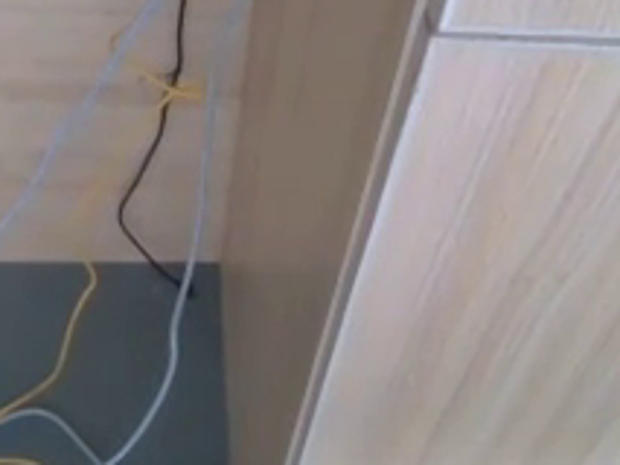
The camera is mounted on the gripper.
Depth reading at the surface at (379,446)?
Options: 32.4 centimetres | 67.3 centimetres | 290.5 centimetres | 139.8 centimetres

67.3 centimetres

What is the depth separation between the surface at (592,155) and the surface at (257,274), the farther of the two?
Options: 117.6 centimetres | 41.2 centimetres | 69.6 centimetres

41.2 centimetres

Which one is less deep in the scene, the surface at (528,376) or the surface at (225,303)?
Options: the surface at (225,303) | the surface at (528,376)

the surface at (528,376)

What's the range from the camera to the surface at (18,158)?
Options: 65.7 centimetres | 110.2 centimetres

110.2 centimetres

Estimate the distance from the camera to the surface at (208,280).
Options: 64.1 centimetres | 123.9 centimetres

123.9 centimetres

